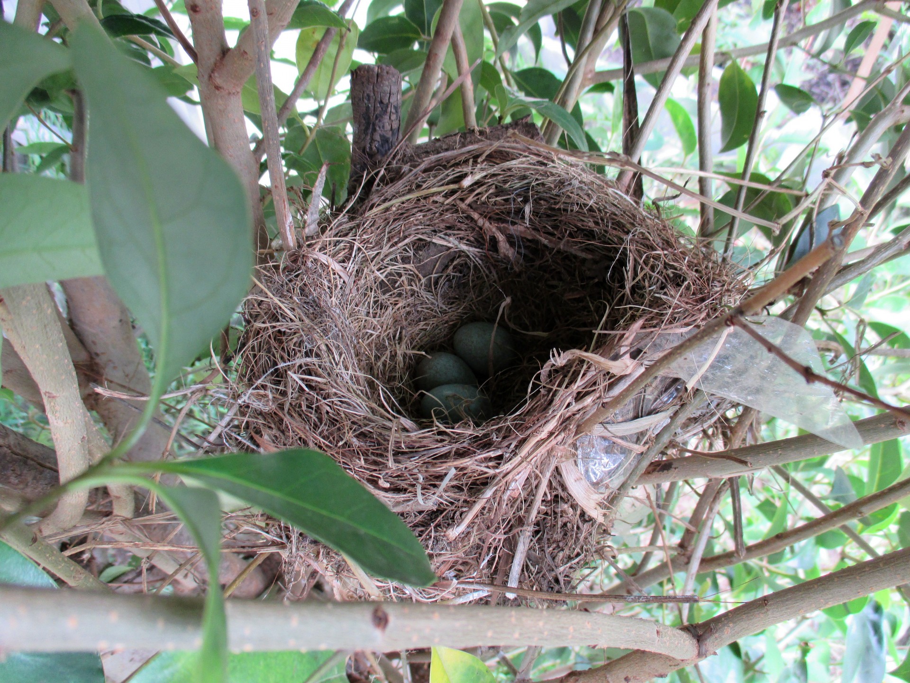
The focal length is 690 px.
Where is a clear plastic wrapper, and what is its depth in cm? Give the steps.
Location: (769, 378)
Endpoints: (700, 345), (862, 440)
Size in the image = √((862 - 700)² + (440 - 345)²) = 188 px
Physical size ≈ 6.3 cm
Depth = focal length × physical size / size in the image = 690 × 6.3 / 188 = 23.1 cm
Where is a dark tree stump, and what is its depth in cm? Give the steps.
Location: (373, 117)
Endpoints: (364, 189), (380, 65)
Size in the image = √((380 - 364)² + (189 - 65)²) = 125 px
Physical size ≈ 5.2 cm
Depth = focal length × physical size / size in the image = 690 × 5.2 / 125 = 28.7 cm
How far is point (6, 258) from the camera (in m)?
0.142
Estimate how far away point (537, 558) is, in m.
0.245
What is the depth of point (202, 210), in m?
0.111
